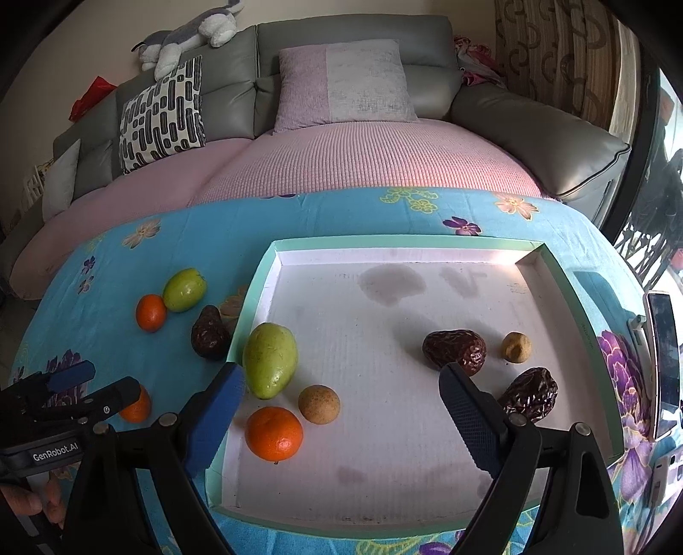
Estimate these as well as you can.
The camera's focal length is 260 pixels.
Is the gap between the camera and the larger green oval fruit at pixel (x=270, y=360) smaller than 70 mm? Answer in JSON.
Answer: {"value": false}
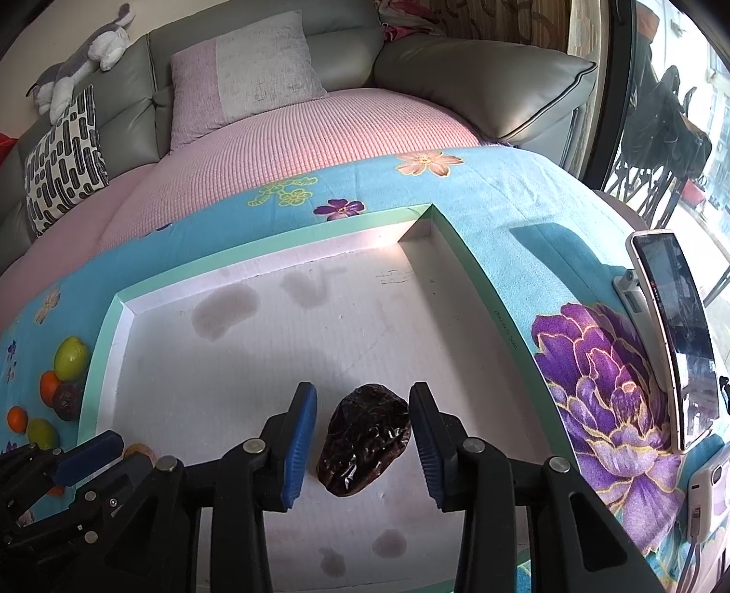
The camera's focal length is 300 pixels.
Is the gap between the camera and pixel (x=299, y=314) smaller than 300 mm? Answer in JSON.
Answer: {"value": true}
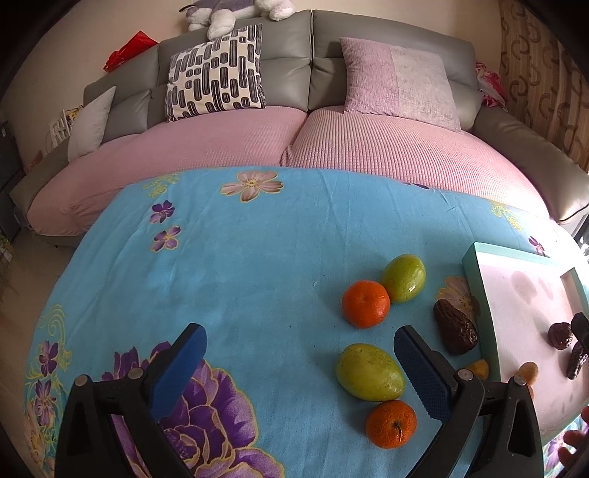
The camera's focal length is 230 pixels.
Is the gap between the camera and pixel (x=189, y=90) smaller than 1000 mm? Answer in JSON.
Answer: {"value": true}
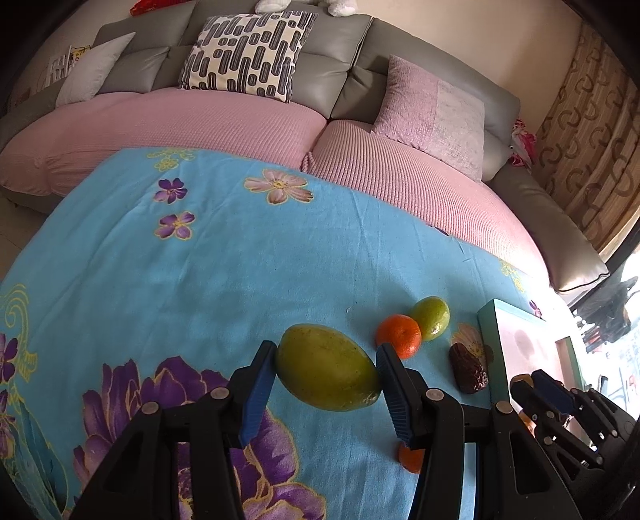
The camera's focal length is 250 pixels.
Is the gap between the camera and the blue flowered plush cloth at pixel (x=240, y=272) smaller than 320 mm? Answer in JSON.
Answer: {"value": true}
